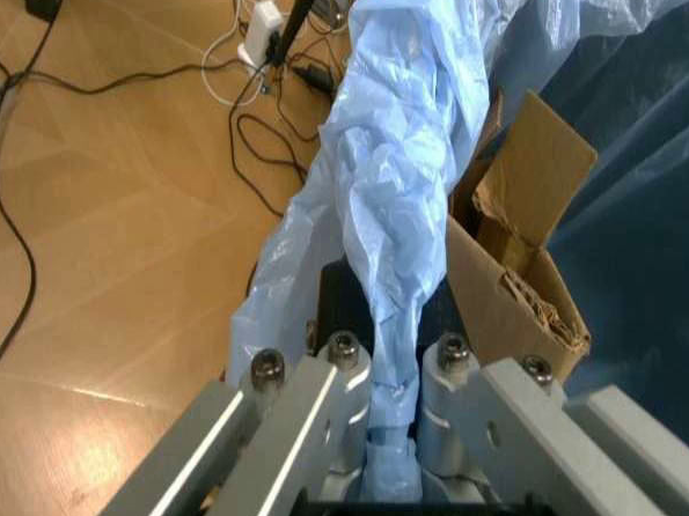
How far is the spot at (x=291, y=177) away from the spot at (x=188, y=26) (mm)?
I'd say 478 mm.
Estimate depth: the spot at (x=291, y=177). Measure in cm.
Maybe 112.6 cm.
